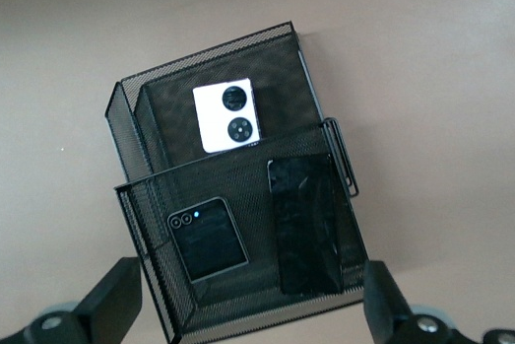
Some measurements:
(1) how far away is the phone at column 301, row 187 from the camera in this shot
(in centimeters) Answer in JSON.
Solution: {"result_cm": 42.0}
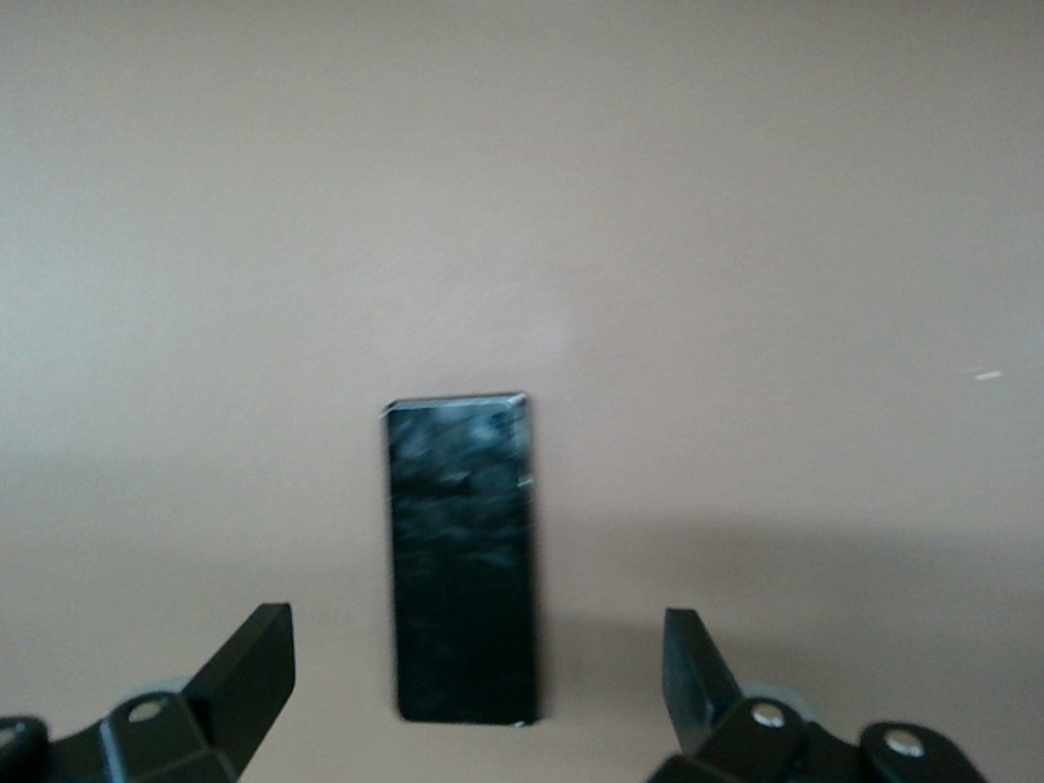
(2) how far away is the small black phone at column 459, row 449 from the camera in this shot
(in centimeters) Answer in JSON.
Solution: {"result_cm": 31.4}
